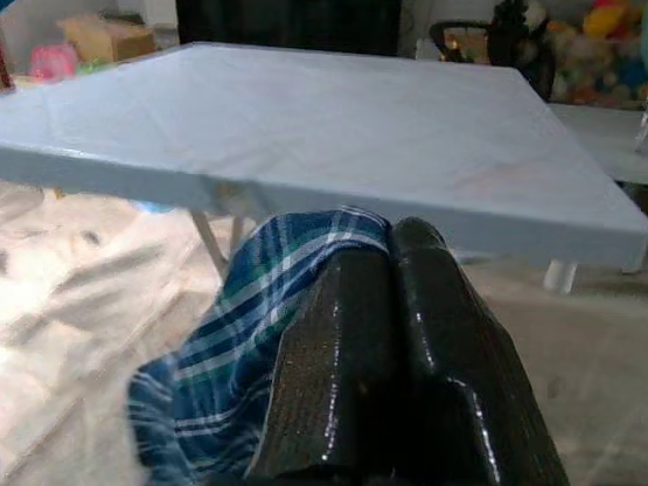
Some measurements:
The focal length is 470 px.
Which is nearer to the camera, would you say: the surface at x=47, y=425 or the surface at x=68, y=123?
surface at x=68, y=123
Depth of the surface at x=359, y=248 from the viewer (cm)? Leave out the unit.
7.8
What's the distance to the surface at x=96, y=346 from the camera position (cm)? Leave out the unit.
122.4
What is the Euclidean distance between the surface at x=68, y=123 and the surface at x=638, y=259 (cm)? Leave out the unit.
56.6
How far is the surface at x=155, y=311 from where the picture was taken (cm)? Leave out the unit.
134.7
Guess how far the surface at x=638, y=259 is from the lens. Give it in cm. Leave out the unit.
38.8
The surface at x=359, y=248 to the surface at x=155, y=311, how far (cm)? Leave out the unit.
136.8
